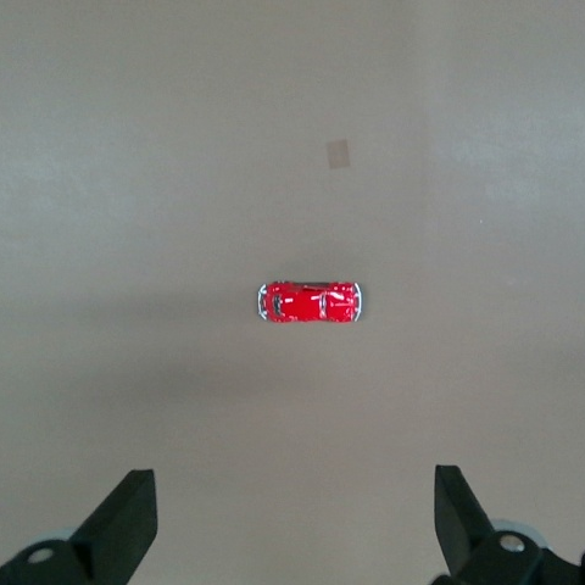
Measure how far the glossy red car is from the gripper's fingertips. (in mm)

374 millimeters.

